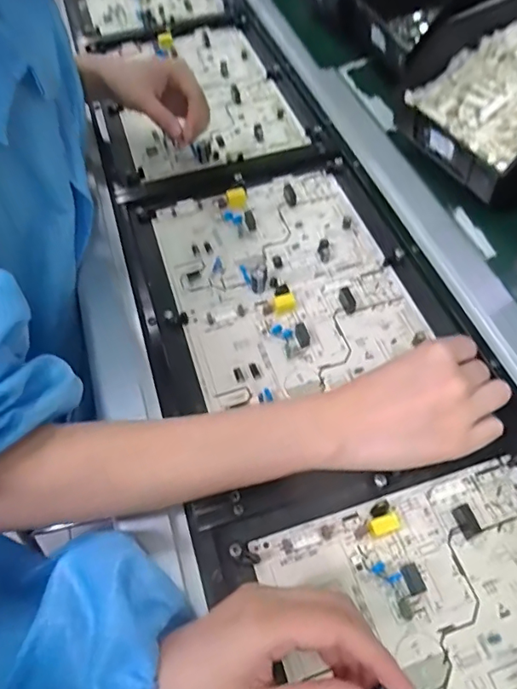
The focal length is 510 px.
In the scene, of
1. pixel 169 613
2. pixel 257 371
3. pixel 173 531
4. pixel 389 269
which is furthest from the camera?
pixel 389 269

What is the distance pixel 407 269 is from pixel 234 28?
466mm

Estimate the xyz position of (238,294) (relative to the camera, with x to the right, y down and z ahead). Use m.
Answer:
(-0.018, -0.046, 0.459)

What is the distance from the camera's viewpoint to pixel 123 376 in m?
0.46

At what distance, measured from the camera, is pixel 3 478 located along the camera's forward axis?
27.9cm

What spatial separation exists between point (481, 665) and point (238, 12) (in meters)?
0.79

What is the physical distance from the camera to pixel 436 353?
1.052 ft

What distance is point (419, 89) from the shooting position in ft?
1.63

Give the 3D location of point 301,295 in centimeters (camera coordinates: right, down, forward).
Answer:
(3.9, -4.5, 45.7)

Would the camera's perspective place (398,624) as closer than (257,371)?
Yes

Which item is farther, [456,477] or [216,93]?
[216,93]

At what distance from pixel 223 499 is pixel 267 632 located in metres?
0.12

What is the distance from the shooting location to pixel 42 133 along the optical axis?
34.6 centimetres

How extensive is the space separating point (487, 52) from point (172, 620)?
548mm

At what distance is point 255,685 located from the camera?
0.800 feet

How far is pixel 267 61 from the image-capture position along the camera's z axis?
0.65 metres

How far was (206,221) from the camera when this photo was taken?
1.670ft

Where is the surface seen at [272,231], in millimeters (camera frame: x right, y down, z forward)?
(13, -112, 499)

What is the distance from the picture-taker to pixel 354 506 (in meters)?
0.36

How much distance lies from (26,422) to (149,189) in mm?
328

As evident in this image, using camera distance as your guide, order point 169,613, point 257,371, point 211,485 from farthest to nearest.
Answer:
point 257,371
point 211,485
point 169,613

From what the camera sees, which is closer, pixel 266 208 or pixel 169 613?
pixel 169 613

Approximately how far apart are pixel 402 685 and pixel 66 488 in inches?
7.79
